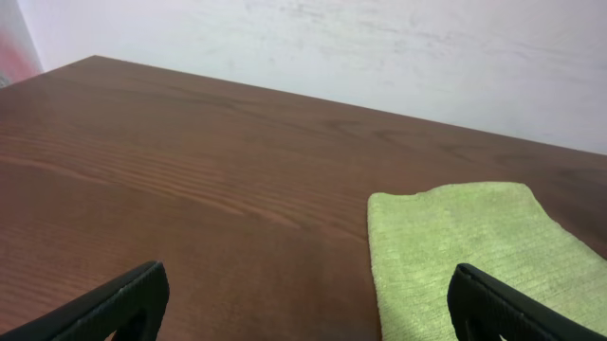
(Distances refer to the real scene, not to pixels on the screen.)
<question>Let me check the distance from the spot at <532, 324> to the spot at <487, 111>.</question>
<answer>~0.632 meters</answer>
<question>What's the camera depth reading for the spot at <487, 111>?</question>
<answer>~0.594 meters</answer>
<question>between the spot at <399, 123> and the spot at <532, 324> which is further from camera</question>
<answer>the spot at <399, 123></answer>
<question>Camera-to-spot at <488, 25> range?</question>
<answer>~0.519 meters</answer>
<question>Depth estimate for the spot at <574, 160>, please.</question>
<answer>~0.548 meters</answer>
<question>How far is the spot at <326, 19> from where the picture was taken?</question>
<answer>~0.565 meters</answer>
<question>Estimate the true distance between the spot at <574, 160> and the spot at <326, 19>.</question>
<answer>~0.515 meters</answer>
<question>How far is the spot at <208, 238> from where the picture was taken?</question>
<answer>~0.304 meters</answer>
